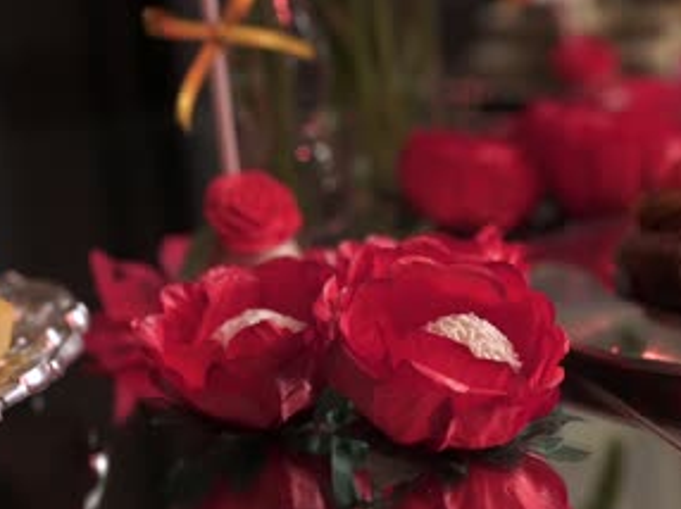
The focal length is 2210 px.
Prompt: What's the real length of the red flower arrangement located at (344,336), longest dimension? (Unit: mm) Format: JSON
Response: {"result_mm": 156}

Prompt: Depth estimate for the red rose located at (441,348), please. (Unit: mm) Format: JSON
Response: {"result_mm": 704}

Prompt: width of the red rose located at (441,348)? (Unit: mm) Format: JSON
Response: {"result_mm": 82}

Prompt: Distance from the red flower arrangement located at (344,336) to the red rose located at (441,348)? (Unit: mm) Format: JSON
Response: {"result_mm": 36}

